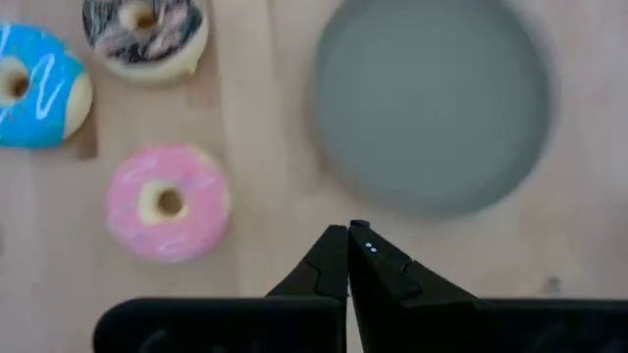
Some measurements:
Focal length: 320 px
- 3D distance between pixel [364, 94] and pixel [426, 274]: 0.205 m
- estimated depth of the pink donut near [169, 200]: 0.227 m
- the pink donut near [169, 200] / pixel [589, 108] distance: 0.359 m
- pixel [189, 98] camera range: 0.241 m
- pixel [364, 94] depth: 0.252 m
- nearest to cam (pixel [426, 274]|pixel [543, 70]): pixel [426, 274]
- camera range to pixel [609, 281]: 0.271 m
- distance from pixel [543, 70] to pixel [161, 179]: 0.311 m
